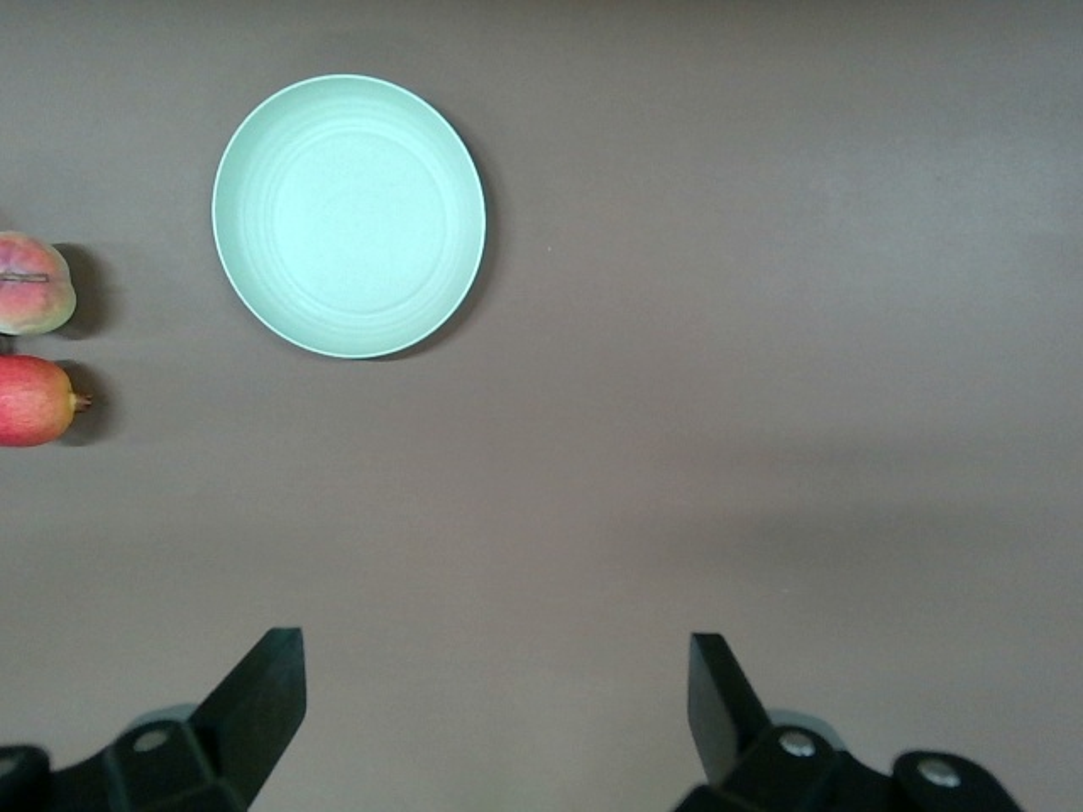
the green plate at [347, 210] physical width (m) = 0.23
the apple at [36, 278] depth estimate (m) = 0.52
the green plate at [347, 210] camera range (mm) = 556
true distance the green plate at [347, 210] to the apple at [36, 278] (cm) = 25
